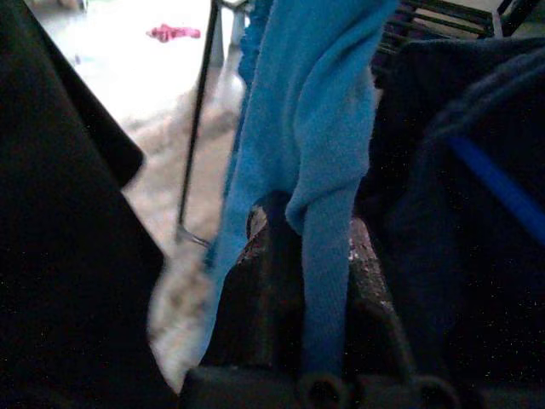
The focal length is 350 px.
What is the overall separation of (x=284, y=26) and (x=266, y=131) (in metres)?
0.027

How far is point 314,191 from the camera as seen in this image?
6.1 centimetres

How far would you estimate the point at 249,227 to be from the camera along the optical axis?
0.091 m

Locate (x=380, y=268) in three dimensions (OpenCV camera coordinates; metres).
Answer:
(0.020, 0.013, 0.063)

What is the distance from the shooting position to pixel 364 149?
0.201 ft

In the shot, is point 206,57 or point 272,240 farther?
point 206,57

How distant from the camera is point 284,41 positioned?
0.071m

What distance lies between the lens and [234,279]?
62 mm

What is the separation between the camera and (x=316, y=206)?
2.42 inches

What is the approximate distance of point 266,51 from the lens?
7.6 centimetres

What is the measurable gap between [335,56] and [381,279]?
0.042 m

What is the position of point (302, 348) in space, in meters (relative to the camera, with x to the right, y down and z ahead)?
(0.005, 0.026, 0.059)

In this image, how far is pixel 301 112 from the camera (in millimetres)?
68

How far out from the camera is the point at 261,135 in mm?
92

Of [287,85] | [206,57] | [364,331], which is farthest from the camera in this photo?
[206,57]

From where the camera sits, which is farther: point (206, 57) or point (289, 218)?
point (206, 57)

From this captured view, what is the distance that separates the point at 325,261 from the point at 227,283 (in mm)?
19

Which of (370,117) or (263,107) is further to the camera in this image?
(263,107)

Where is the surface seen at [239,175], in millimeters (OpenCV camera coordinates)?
(-11, -7, 104)

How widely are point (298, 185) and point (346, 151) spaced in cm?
1.1

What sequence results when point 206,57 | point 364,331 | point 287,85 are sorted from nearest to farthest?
point 364,331
point 287,85
point 206,57

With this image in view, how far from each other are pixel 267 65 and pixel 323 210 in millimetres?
38

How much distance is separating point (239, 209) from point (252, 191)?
0.034ft
